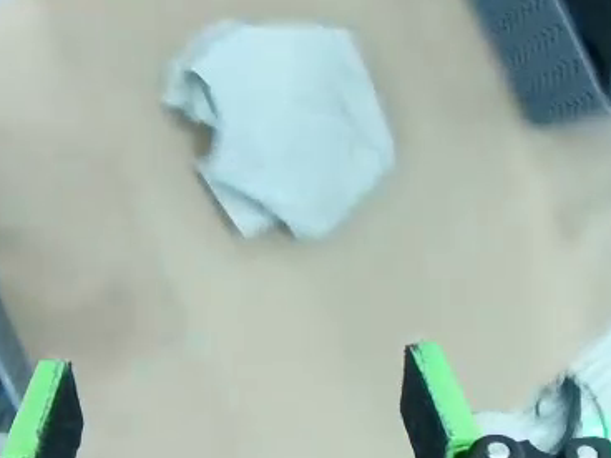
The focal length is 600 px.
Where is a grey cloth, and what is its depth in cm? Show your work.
Location: (283, 90)
Edges: (234, 22), (336, 225)
Apparent size = sqrt((336 - 234)**2 + (225 - 22)**2) = 227 px
Actual size ~ 19.5 cm
Distance from the camera = focal length * actual size / apparent size = 600 * 19.5 / 227 = 51.5 cm
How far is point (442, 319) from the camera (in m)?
0.556
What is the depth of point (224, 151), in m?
0.479
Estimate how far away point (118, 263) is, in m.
0.504
